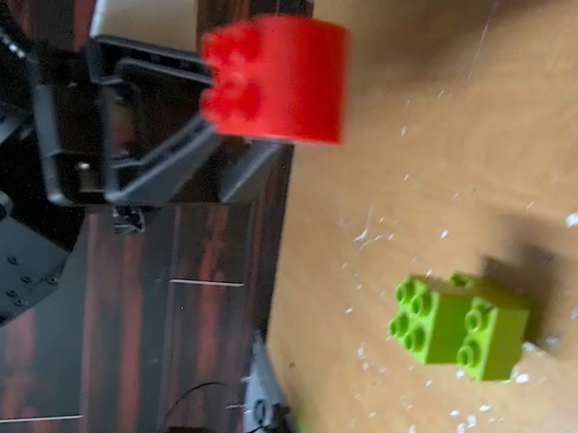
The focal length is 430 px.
- Distance of the point at x=216, y=226 from the lens?
A: 0.769 meters
B: 0.355 meters
C: 0.163 meters
D: 1.669 meters
- A
- Given 0.2 meters, is the point at x=326, y=218 nearer the camera than that?
A: Yes
B: No
- B
- What depth would a depth sensor at the camera report for the point at x=504, y=315?
A: 0.078 meters
B: 0.038 meters
C: 0.162 meters
- C
- Work out how far the point at x=531, y=284 is from the point at x=45, y=360.
A: 0.776 meters
B: 0.464 meters
- A
